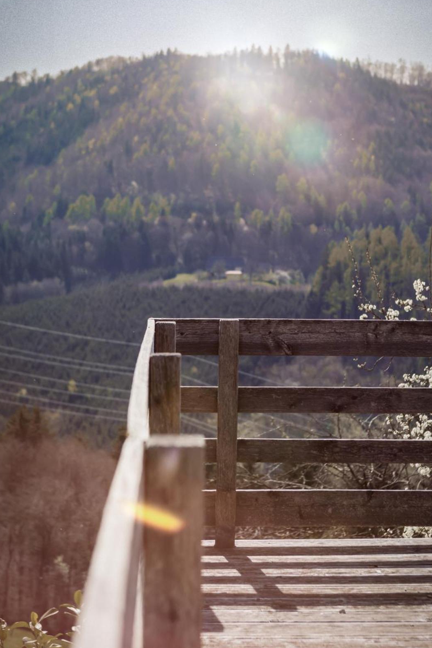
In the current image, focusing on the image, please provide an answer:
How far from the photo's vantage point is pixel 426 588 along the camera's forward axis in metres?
3.60

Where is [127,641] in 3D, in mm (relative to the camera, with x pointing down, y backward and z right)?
(398, -909, -111)

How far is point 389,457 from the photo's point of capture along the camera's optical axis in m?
4.26

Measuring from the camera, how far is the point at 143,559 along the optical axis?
1.33 m

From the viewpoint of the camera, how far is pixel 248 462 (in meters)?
4.42

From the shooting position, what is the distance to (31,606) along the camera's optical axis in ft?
188

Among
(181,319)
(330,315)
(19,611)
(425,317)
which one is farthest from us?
(330,315)

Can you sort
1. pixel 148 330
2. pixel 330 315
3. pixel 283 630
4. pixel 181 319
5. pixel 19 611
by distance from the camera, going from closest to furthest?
1. pixel 283 630
2. pixel 148 330
3. pixel 181 319
4. pixel 19 611
5. pixel 330 315

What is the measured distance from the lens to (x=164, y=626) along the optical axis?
127 centimetres

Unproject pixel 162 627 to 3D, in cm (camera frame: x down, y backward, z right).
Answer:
(53, -127, -9)

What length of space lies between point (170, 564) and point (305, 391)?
3.03 meters

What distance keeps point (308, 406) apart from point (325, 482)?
5932 mm

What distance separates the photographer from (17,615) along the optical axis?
5511cm

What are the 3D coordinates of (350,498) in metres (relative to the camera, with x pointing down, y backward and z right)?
(1.03, -4.21, 0.80)

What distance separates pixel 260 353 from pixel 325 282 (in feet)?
226

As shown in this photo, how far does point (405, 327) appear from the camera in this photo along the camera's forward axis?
423cm

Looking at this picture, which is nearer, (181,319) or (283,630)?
(283,630)

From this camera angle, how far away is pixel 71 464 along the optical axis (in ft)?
208

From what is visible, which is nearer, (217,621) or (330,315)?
(217,621)

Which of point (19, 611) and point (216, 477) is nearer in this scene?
point (216, 477)

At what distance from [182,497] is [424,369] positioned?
29.5ft

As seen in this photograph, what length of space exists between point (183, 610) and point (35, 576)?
63.7 m

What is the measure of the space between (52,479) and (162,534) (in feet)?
205
